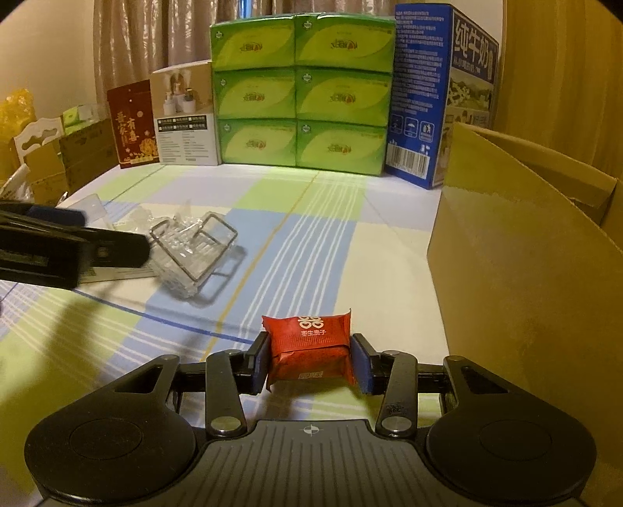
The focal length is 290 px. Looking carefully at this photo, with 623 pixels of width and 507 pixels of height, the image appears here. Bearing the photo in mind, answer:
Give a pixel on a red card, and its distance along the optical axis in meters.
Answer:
(132,124), 0.400 meters

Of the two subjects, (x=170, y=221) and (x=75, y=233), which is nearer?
(x=75, y=233)

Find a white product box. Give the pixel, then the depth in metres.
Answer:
(185, 117), 0.386 metres

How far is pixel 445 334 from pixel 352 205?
190 millimetres

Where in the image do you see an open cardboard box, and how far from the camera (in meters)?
[518,249], 0.095 meters

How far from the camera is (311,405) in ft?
0.478

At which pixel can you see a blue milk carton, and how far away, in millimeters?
[425, 93], 308 millimeters

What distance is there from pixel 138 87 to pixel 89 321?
0.408 meters

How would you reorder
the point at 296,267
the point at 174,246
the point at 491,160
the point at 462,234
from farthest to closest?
the point at 296,267 > the point at 174,246 > the point at 462,234 > the point at 491,160

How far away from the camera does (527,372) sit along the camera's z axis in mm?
79

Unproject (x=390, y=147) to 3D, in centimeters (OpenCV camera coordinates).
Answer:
(11.7, -17.6, 38.8)

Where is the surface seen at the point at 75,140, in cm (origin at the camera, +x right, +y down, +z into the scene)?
(-84.4, -45.9, 71.7)

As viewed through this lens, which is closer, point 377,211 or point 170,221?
point 170,221

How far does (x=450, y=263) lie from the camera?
18.3 cm

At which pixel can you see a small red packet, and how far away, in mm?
(310,349), 120 mm

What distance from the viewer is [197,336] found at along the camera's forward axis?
0.179m

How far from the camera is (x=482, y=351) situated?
0.120 meters

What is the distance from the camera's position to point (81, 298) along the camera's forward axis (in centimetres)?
19.8

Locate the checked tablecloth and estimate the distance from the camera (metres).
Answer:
(312, 234), 0.276 metres

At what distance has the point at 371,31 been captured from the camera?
0.267m

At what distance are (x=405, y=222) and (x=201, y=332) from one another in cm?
23.0

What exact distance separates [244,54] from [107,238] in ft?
1.136

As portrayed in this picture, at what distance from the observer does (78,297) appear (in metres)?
0.199
